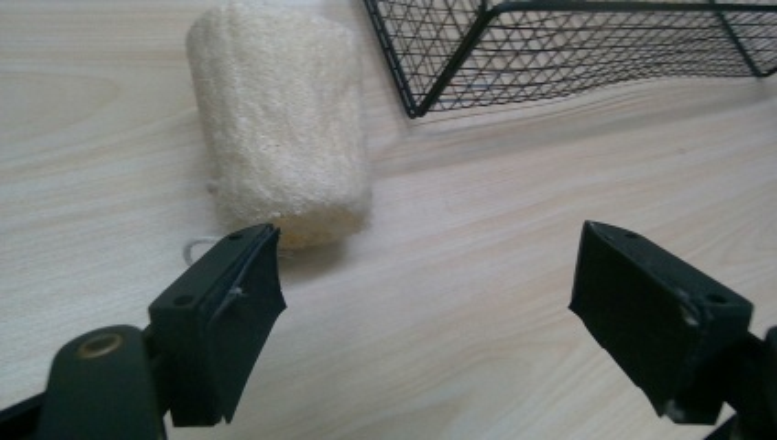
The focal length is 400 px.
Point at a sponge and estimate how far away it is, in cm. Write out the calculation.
Position in the image: (273, 57)
Edge pixels: (205, 136), (358, 107)
Apparent size = sqrt((358 - 205)^2 + (136 - 107)^2) = 156 px
Real size: about 5.4 cm
Distance from the camera = focal length * real size / apparent size = 400 * 5.4 / 156 = 13.8 cm
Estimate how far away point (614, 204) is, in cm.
24.9
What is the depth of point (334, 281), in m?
0.177
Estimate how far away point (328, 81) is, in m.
0.140
